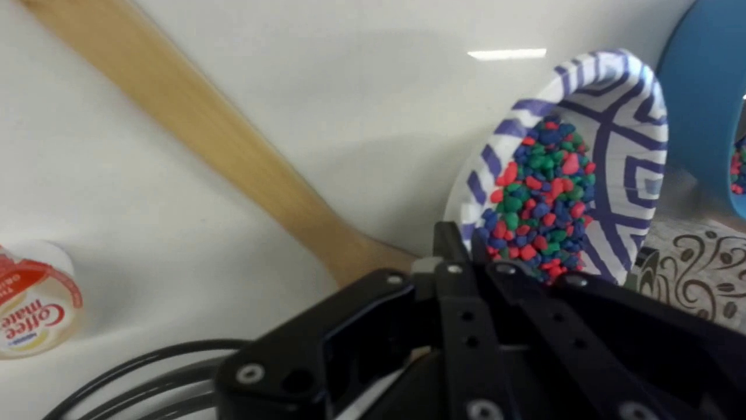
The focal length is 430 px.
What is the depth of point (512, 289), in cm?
11.7
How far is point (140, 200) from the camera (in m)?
0.170
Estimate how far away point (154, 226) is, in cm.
17.6
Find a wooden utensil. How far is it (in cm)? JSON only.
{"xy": [203, 128], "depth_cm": 16.4}
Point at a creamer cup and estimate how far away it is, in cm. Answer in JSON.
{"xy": [38, 309], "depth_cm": 14.6}
